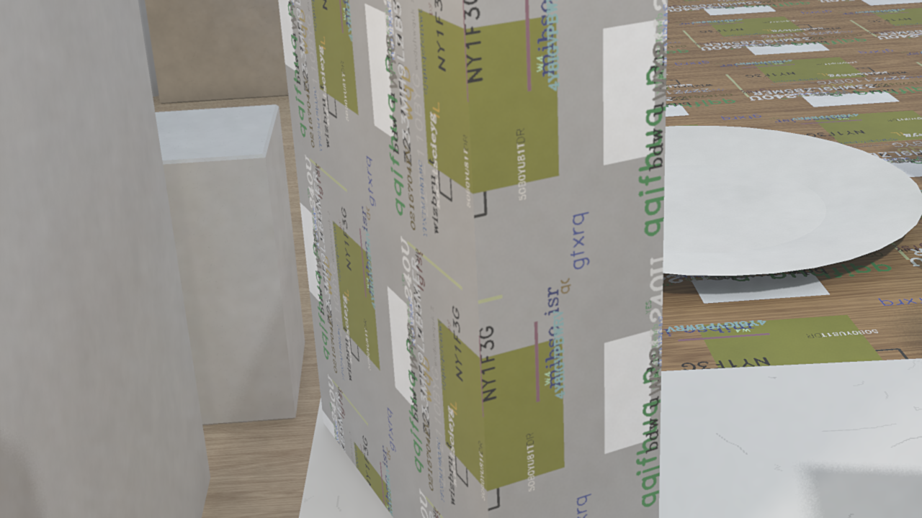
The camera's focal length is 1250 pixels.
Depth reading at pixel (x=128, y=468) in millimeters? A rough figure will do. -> 1218 mm.
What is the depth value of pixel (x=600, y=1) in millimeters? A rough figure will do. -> 354 mm, roughly.
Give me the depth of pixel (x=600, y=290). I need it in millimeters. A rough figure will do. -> Around 390 mm.
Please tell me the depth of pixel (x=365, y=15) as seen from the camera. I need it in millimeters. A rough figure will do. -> Its depth is about 408 mm.
